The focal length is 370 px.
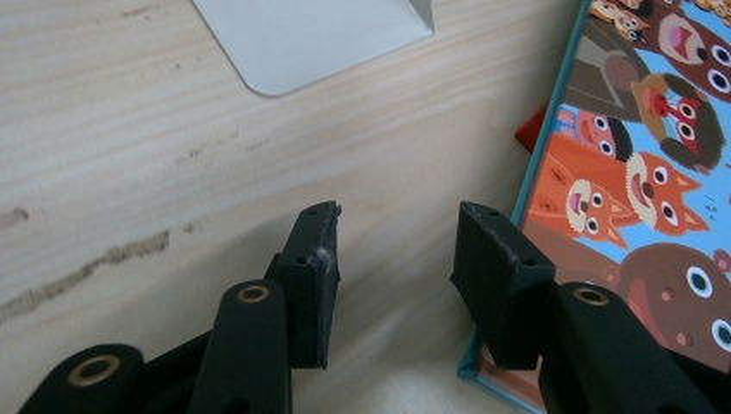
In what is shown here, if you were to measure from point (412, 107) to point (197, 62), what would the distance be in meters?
0.081

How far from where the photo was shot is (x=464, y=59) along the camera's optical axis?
0.542 ft

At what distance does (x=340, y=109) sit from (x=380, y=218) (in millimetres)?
44

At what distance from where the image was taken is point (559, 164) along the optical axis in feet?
0.446

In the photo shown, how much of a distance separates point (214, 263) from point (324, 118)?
6.3cm

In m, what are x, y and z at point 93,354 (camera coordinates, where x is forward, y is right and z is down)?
(0.055, -0.040, 0.022)

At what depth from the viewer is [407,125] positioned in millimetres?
146

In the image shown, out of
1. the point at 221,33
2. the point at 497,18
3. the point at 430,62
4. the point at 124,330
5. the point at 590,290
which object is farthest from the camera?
the point at 497,18

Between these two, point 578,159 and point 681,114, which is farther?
point 681,114

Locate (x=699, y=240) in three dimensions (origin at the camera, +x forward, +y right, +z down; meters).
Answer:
(0.140, 0.126, 0.013)

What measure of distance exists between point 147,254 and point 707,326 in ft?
0.576

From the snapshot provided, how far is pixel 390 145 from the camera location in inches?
5.54

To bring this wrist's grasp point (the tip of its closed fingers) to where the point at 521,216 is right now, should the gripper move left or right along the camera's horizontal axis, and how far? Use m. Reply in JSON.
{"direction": "right", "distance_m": 0.040}

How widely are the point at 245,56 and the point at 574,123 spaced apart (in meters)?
0.131

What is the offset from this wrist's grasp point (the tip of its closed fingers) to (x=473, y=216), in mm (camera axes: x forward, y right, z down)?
(-22, 16, -4)

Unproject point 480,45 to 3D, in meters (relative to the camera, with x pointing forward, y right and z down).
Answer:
(0.171, 0.053, -0.074)

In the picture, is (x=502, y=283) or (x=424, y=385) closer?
(x=502, y=283)

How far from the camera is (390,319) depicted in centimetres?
12.0

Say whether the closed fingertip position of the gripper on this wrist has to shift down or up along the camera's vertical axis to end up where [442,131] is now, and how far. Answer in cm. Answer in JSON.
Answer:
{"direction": "up", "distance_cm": 3.6}

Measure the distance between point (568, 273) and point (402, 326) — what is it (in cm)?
5.3

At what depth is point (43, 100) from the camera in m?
0.114

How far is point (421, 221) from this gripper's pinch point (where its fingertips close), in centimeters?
2.4

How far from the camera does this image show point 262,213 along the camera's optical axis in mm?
120

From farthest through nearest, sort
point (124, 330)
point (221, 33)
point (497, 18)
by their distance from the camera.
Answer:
point (497, 18) → point (221, 33) → point (124, 330)

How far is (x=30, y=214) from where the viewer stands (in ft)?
0.340

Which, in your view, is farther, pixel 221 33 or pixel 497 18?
pixel 497 18

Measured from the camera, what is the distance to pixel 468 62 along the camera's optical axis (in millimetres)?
165
